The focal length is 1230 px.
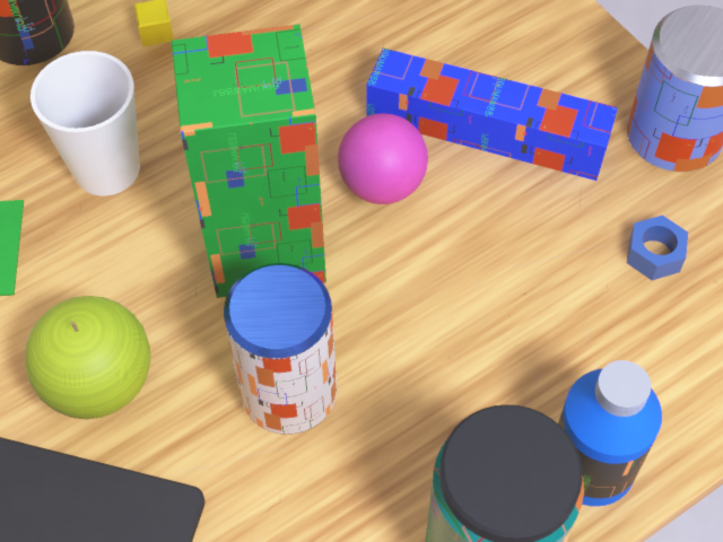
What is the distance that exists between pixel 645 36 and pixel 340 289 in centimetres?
115.3

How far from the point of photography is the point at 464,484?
25.64 inches

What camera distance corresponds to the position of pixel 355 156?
0.879m

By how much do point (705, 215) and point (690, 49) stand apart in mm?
131

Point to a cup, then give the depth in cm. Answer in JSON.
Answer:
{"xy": [86, 104], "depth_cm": 91.8}

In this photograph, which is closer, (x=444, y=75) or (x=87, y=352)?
(x=87, y=352)

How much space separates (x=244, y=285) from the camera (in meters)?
0.749

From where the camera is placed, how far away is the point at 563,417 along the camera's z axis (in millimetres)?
753

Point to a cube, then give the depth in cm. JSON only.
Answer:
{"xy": [154, 23], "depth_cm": 98.6}

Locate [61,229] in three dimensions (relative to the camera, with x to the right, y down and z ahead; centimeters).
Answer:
(-22.5, -3.1, 91.6)

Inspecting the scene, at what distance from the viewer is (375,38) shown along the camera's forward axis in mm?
1009

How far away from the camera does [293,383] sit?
2.493 feet

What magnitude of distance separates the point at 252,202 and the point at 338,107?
21.0 cm

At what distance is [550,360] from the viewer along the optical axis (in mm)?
857

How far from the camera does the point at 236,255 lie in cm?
83.9

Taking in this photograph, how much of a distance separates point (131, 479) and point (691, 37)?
0.489m

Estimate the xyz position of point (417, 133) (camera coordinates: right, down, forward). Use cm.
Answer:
(4.1, -10.0, 89.2)

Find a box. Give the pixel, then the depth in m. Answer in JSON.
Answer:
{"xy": [251, 150], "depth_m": 0.741}
